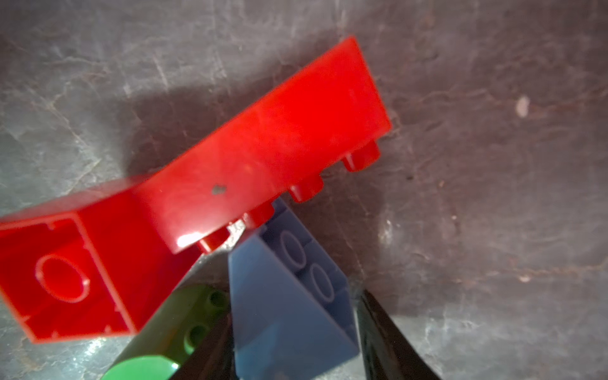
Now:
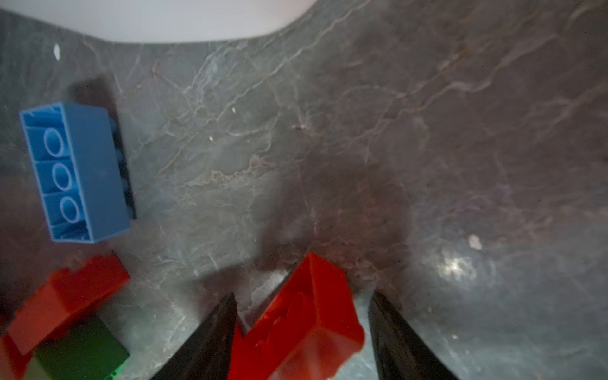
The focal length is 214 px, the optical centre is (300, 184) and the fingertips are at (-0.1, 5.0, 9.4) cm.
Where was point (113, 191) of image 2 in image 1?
out of view
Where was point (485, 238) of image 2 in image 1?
[535, 103]
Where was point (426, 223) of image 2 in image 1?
[482, 69]
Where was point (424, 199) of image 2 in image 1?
[494, 34]
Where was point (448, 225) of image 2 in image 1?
[505, 78]
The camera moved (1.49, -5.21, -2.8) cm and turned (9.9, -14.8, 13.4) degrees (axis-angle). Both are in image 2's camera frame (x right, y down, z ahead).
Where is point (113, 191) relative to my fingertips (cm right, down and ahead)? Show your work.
Match in image 1: out of view, so can't triangulate
Estimated depth ≈ 11.5 cm
Right of the camera = (x - centre x) × depth / focal length = (113 - 300) × 11.5 / 214 = -10.0 cm
Down from the camera = (y - centre y) × depth / focal length = (191 - 184) × 11.5 / 214 = 0.4 cm
From the fingertips = (right, down, depth) - fingertips = (-10.0, 0.4, 11.5) - (-0.1, 5.0, 9.4) = (-9.9, -4.6, 2.1) cm
Between the fingers? no
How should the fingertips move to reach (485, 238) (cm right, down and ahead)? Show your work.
Match in image 1: (535, 103)
Lens distortion: small
With the camera's turn undone = (535, 103) rotated by (-9.9, 14.8, -13.4) degrees = (640, 46)
Shift in y = 46 - 238 = -192 px
Pixels from centre = 46 - 184 = -138 px
Depth = (focal length × move down - pixels from centre × move ahead) / shift = (214 × (-5.21) - (-138) × (-2.8)) / (-192) = (-1114.94 - 386.4) / (-192) = -1501.34 / (-192) = 7.8 cm
Right of the camera = (x - centre x) × depth / focal length = (485 - 300) × 7.8 / 214 = 6.7 cm
Down from the camera = (y - centre y) × depth / focal length = (238 - 184) × 7.8 / 214 = 2.0 cm
From the fingertips = (right, down, depth) - fingertips = (6.7, 2.0, 7.8) - (-0.1, 5.0, 9.4) = (6.8, -3.0, -1.6) cm
Between the fingers? no
